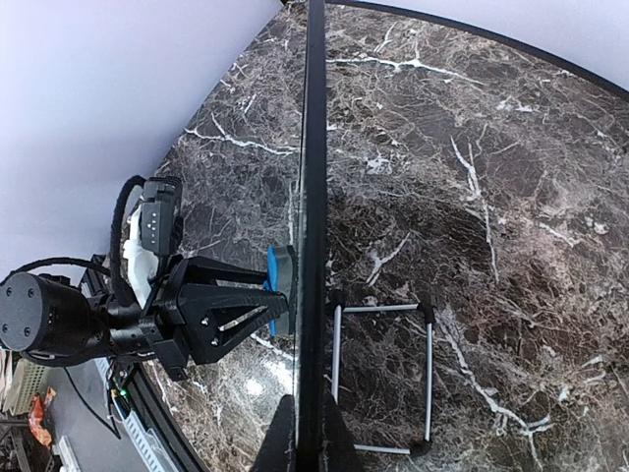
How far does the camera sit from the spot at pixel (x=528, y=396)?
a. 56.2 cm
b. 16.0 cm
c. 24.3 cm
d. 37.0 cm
c. 24.3 cm
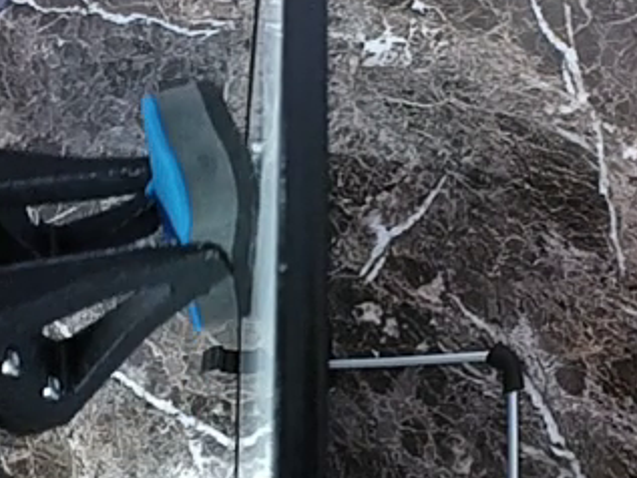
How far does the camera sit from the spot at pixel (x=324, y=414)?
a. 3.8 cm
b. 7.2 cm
b. 7.2 cm
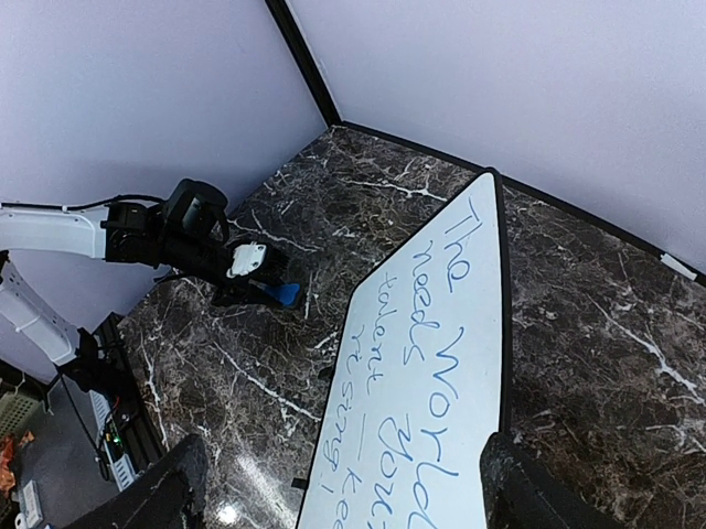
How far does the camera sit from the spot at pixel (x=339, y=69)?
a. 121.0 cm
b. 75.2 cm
b. 75.2 cm
